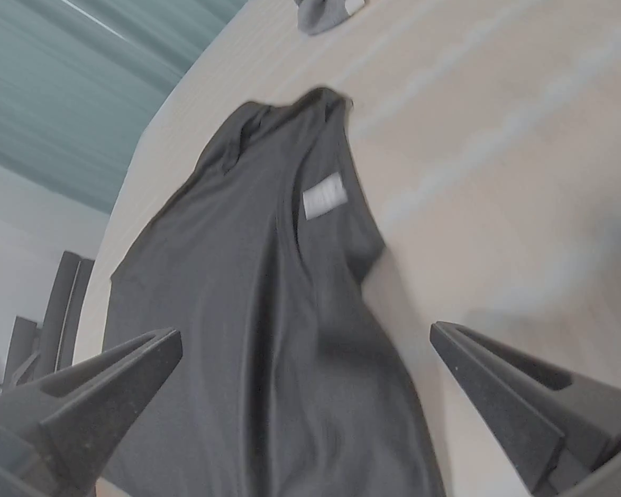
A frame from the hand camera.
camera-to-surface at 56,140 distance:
144 cm.
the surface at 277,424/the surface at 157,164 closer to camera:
The surface at 277,424.
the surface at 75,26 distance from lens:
86 cm.
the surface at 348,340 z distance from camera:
15 cm.
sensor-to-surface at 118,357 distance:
7 cm.
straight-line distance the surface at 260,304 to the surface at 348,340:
8 cm.
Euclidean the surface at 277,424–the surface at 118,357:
13 cm.
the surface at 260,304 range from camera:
20 cm.
